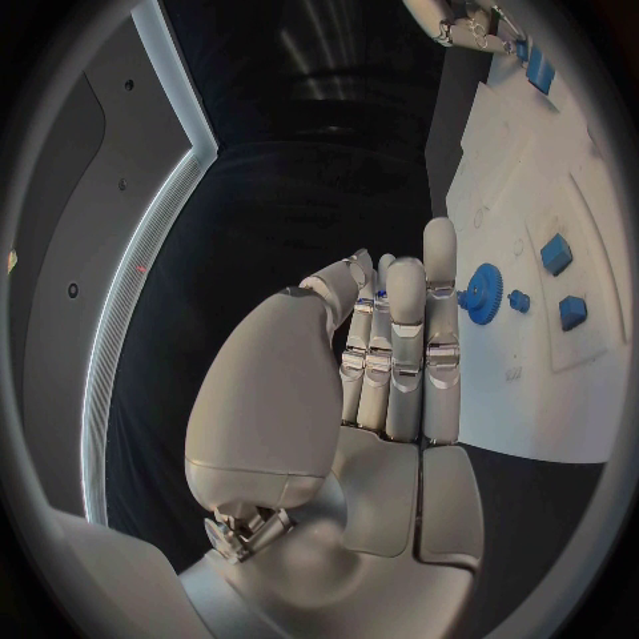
At what distance from the camera does point [352, 241] appear? In metres, please. Tell me briefly. From the lens, point [352, 241] is about 0.678 m away.
Next, the distance between point [466, 378] and the blue gear located at [482, 289]. In metres, please. Tell me briefly. Point [466, 378] and the blue gear located at [482, 289] sit about 0.097 m from each other.
Is the blue gear located at [482, 289] or is point [205, 171] the farther one from the camera? Tell me briefly. Comparing point [205, 171] and the blue gear located at [482, 289], the more distant object is point [205, 171].
Now determine: point [205, 139] or point [196, 314], which is farther from the camera? Tell me briefly. Of the pair point [205, 139] and point [196, 314], the one farther out is point [205, 139].
Looking at this photo, what's the depth of point [466, 378]? In metres, please. Tell me briefly. Point [466, 378] is at a depth of 0.189 m.
